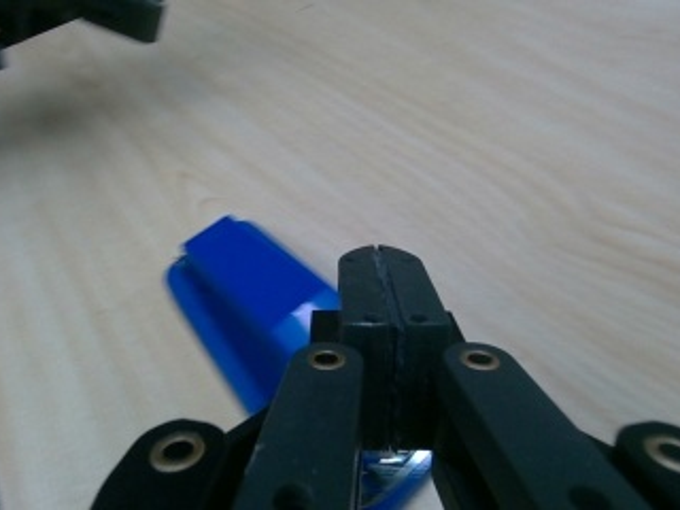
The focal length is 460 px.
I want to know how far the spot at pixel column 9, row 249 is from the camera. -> approximately 24.1 centimetres
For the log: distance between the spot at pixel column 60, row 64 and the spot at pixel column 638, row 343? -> approximately 43.2 centimetres
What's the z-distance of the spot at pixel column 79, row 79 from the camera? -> approximately 34.9 centimetres
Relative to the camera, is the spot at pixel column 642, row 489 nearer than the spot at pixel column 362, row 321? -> yep
